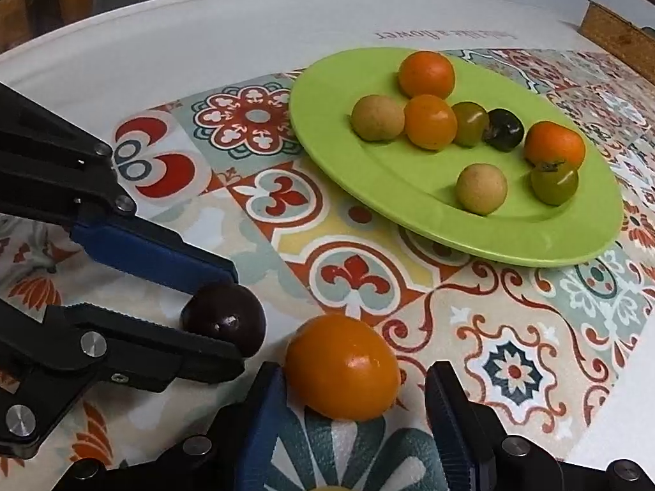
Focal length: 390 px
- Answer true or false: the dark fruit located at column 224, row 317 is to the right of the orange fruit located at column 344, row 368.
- False.
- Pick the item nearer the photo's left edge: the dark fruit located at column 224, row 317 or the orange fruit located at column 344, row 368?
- The dark fruit.
